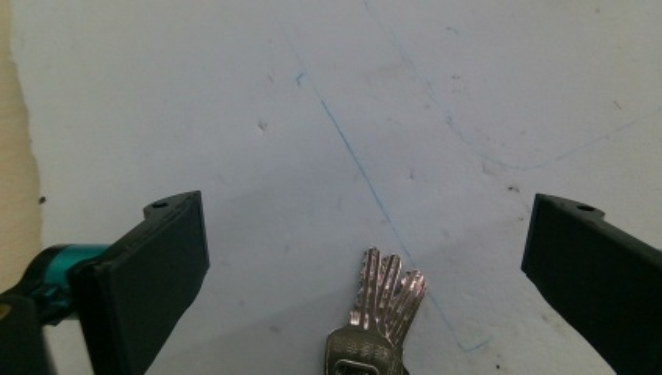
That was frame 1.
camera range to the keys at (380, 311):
0.128 m
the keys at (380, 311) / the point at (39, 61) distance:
0.199 m
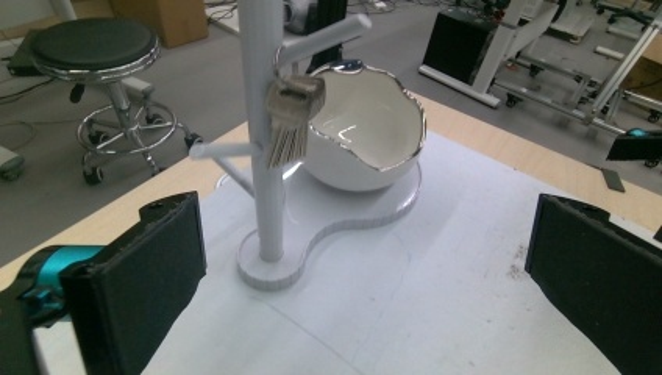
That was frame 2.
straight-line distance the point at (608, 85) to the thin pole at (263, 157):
1.992 m
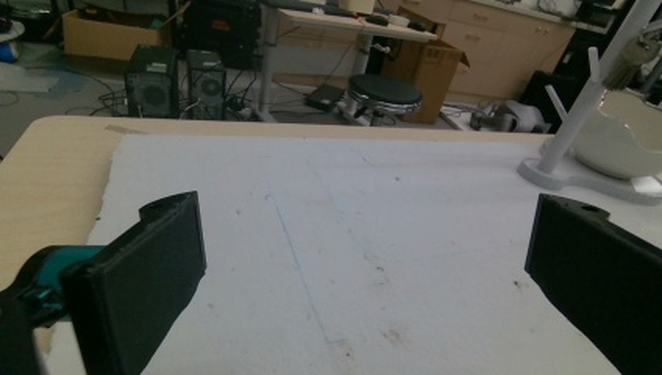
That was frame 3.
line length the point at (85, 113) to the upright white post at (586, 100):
1.964 m
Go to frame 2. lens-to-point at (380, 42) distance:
2.253 m
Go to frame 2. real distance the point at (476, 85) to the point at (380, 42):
0.749 m
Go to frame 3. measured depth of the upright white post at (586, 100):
0.386 m
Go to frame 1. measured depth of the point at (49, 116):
0.155 m
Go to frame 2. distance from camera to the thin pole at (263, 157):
0.200 m
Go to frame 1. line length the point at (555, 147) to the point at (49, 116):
0.240 m
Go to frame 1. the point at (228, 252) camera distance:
0.136 m
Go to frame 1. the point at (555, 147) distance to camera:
0.164 m
